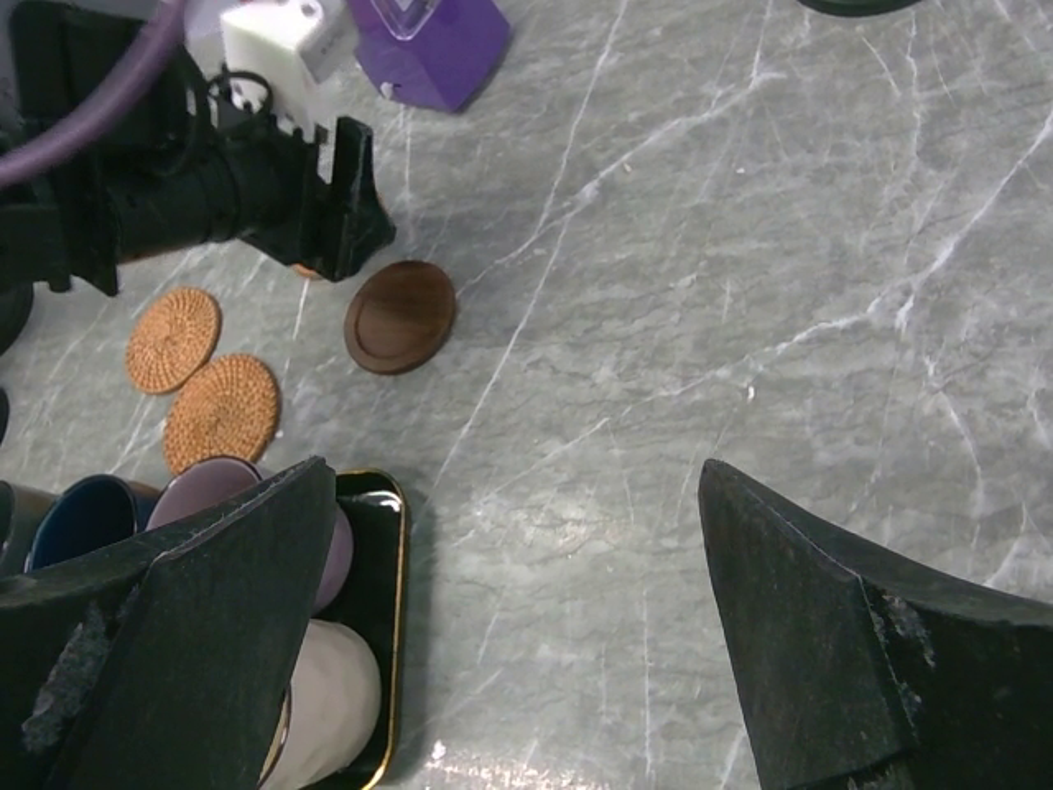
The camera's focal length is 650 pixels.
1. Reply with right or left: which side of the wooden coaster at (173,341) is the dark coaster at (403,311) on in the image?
right
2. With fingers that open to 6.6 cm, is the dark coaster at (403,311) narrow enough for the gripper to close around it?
No
